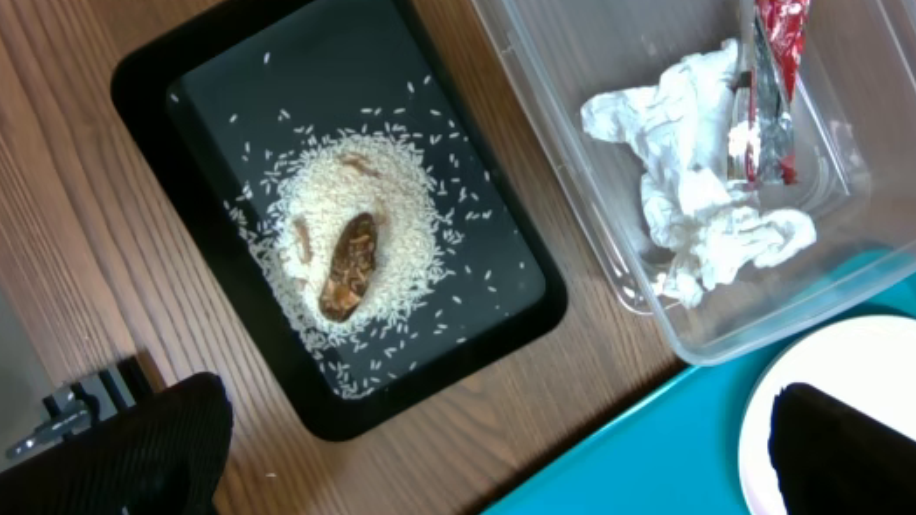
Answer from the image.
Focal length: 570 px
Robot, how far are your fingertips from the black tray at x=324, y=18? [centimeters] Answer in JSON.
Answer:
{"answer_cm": 33.5}
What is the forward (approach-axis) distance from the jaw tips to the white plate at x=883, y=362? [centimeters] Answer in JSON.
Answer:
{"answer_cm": 23.5}
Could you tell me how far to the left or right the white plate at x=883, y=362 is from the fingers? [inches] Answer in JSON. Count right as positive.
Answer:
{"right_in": 10.5}
